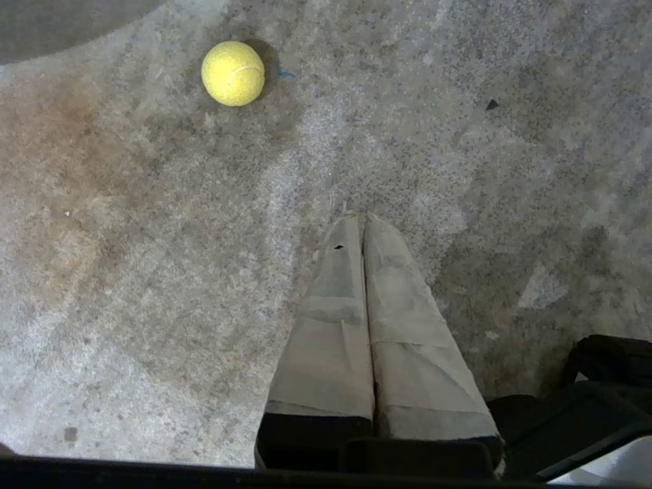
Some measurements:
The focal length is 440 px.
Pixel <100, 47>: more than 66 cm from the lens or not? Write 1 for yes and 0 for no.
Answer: 0
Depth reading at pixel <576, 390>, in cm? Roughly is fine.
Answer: 37 cm
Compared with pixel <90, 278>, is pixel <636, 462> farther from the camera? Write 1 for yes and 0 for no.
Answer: 0
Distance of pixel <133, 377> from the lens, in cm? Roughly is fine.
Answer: 56 cm
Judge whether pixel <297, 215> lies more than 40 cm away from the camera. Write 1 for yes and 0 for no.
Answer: 1
